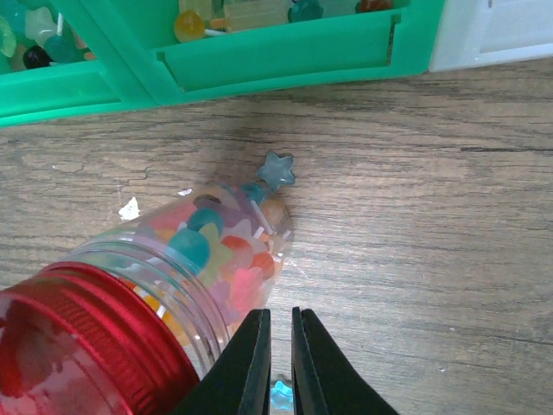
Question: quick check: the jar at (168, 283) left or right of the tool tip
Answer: left

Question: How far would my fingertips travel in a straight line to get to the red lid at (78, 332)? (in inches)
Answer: 2.0

